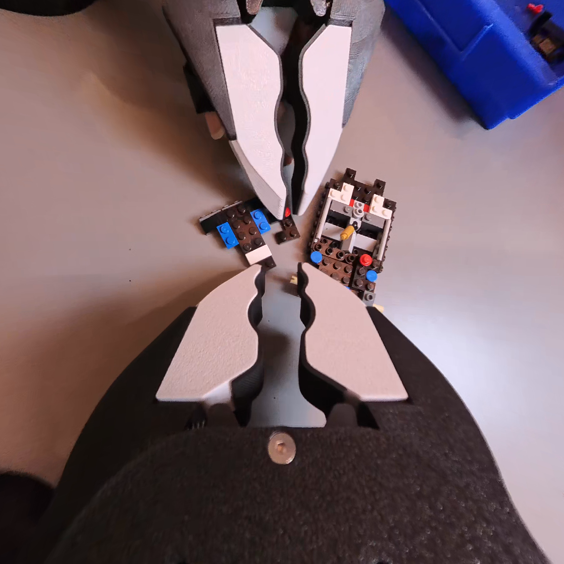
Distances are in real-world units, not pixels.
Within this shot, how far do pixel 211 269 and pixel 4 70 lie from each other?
0.657 ft

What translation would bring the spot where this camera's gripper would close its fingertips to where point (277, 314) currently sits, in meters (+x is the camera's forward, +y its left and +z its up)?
(0.014, 0.003, -0.030)

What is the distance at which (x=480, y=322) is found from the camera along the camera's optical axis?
17.6 cm

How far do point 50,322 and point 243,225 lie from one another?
128 millimetres

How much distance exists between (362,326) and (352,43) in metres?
0.135

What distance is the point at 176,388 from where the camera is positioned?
2.57 inches

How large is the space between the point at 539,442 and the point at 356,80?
26.3 cm

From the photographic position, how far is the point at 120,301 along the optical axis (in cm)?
14.7

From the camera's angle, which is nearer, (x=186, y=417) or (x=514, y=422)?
(x=186, y=417)

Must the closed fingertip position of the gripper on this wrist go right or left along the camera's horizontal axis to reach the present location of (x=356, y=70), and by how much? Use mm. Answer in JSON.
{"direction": "right", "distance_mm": 39}

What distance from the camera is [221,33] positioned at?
9.8 centimetres

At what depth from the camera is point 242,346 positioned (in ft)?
0.254

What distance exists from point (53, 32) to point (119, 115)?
0.083 metres

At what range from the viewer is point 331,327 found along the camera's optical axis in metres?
0.085

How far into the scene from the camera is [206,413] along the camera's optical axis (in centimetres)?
6.4

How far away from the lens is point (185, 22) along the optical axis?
94mm

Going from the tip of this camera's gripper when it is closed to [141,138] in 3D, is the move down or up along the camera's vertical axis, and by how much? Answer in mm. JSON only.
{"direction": "up", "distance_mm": 94}

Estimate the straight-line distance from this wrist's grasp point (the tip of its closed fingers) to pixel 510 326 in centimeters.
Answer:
18.2

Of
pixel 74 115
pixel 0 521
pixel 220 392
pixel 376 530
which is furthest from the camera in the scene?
pixel 74 115

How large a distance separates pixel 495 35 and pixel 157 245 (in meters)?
0.276

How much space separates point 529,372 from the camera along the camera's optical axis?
0.572ft

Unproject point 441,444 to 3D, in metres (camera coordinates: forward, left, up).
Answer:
(0.054, -0.036, -0.037)

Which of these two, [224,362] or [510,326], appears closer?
[224,362]

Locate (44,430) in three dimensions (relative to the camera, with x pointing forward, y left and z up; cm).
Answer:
(12.9, 13.0, -8.1)

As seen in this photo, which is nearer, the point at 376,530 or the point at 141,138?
the point at 376,530

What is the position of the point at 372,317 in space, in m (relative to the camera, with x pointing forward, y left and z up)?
(0.089, -0.034, -0.013)

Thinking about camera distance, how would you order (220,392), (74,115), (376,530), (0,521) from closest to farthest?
(376,530)
(220,392)
(0,521)
(74,115)
